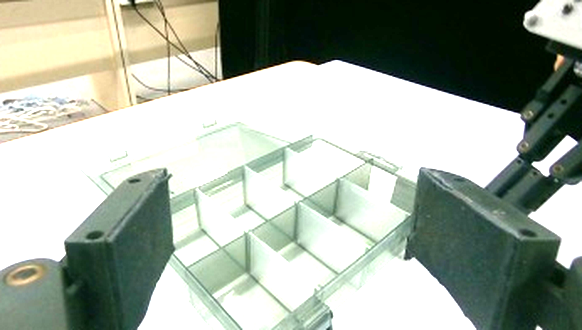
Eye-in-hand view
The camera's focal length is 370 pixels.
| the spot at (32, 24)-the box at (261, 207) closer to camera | the box at (261, 207) |
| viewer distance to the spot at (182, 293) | 0.24 m |
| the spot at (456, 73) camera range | 1.06 m |
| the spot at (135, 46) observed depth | 1.66 m |
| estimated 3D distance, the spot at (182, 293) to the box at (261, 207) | 0.10 m |
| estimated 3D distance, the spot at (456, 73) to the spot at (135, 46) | 1.37 m |
